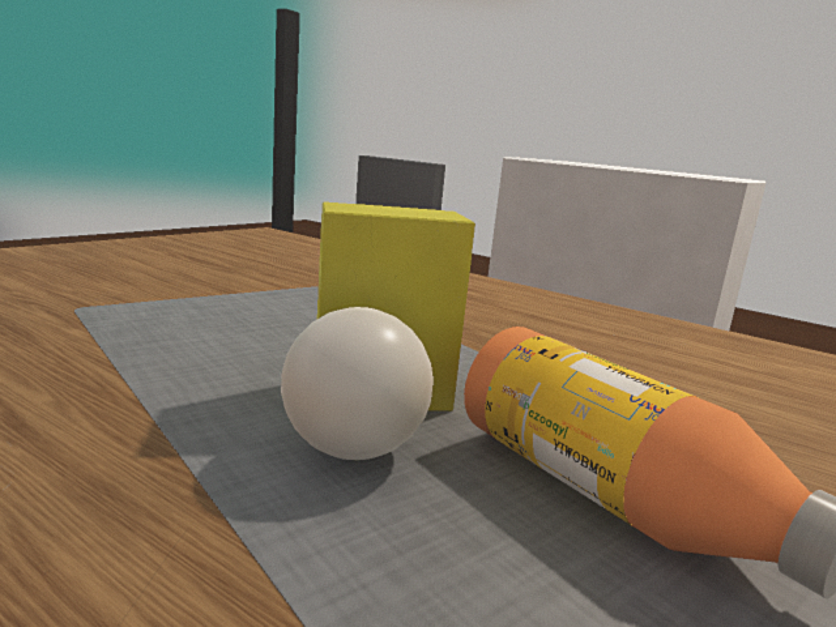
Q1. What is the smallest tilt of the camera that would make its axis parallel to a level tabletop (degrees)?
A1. 16°

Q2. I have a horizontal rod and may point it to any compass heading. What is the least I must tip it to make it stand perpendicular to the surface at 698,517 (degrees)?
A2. 3°

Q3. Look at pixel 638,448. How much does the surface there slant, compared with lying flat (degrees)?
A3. 62°

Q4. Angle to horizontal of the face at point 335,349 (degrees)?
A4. 48°

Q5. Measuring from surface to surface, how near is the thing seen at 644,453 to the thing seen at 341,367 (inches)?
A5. 0.7 inches

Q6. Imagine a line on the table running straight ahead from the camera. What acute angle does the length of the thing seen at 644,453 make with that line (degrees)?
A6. 38°

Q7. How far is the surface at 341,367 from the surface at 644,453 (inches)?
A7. 4.5 inches

